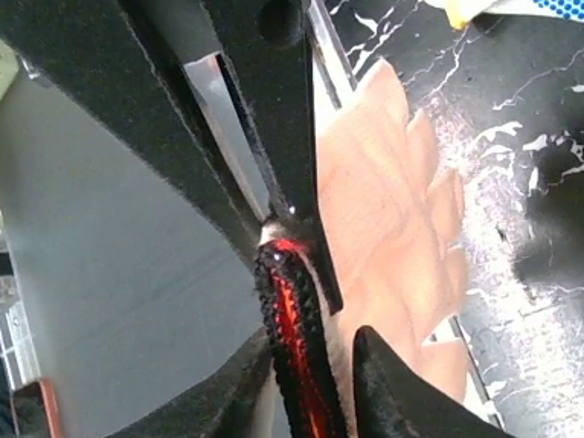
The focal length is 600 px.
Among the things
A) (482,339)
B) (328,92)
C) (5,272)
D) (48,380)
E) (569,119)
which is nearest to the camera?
(569,119)

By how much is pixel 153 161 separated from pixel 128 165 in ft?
1.567

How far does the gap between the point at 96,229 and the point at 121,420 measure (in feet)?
0.630

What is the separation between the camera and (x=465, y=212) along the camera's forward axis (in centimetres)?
35.8

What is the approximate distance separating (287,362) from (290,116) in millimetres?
49

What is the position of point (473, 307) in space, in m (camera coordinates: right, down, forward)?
(0.110, 0.053, 0.353)

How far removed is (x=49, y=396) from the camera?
0.673 meters

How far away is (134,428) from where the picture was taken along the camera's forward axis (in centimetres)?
8.4

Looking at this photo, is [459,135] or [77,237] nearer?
[459,135]

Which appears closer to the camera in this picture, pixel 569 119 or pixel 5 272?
pixel 569 119

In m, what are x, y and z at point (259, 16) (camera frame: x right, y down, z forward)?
(-0.005, -0.035, 0.106)

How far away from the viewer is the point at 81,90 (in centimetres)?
10.4

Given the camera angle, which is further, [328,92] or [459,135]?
[328,92]

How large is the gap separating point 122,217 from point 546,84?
15.91 inches

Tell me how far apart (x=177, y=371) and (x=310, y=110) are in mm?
453

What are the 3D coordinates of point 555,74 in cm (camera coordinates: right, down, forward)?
(14.5, -8.0, 32.5)

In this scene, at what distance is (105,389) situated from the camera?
23.92 inches

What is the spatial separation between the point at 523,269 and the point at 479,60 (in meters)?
0.126

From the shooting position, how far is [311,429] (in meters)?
0.121

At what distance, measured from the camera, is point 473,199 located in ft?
1.165

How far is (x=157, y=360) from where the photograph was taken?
0.551 m

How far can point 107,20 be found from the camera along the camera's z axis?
9.7 centimetres

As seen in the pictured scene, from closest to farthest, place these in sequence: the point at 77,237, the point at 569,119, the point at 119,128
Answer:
the point at 119,128 → the point at 569,119 → the point at 77,237
